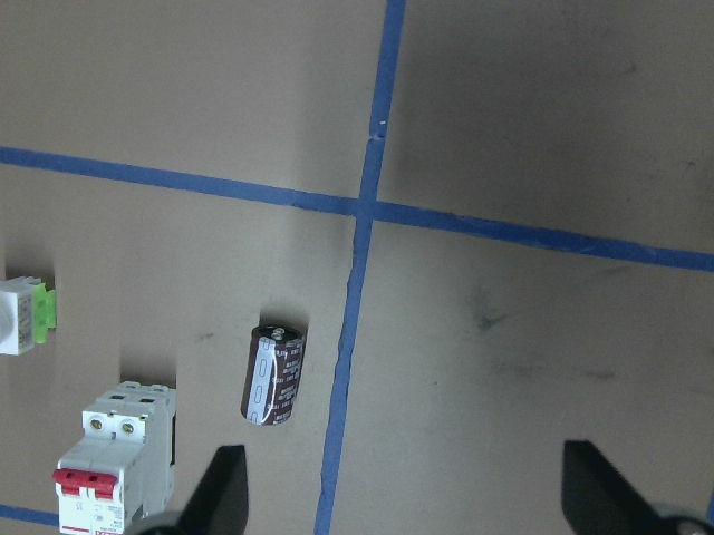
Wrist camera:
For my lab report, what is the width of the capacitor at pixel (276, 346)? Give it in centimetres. Maybe 2.9 cm.
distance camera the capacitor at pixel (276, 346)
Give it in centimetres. I'd estimate 28.1 cm.
